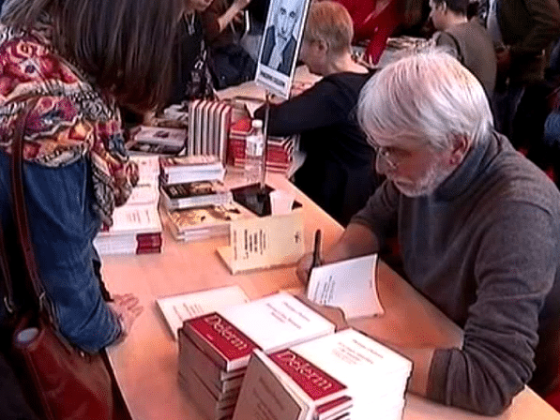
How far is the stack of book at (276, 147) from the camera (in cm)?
223.4
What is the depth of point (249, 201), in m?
1.951
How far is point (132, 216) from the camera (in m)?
1.660
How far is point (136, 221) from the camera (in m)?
1.689
